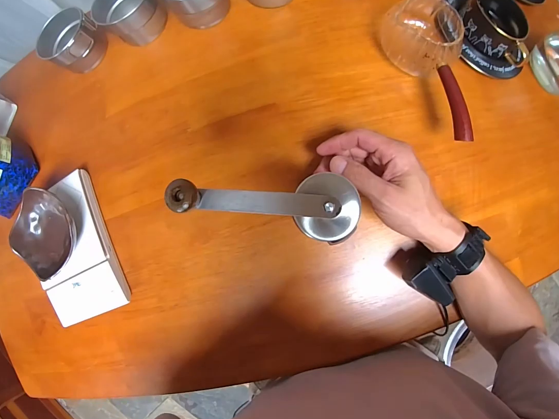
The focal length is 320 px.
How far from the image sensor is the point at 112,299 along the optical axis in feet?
1.117

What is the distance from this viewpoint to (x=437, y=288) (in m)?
0.297

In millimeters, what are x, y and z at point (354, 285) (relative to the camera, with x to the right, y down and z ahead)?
(85, 85, 345)

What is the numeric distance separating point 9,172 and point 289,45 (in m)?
0.408

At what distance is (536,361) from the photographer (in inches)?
8.10

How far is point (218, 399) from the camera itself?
109.5 centimetres

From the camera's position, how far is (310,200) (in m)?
0.234

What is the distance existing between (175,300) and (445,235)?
1.009 feet

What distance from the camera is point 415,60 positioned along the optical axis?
0.985ft

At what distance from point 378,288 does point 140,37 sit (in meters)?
0.434

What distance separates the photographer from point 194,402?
1089 mm

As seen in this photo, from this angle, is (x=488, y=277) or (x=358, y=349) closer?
(x=488, y=277)

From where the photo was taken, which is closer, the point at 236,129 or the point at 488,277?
the point at 488,277

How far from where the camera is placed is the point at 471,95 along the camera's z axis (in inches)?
13.27

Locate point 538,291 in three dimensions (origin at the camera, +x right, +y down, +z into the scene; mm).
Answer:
(1112, 323, 983)

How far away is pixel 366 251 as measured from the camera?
34.6 centimetres

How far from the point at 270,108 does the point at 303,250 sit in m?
0.166

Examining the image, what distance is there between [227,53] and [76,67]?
0.211 metres

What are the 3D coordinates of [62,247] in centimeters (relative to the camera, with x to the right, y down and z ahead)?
(-27.0, 4.3, 32.6)

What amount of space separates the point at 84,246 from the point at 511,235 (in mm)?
541
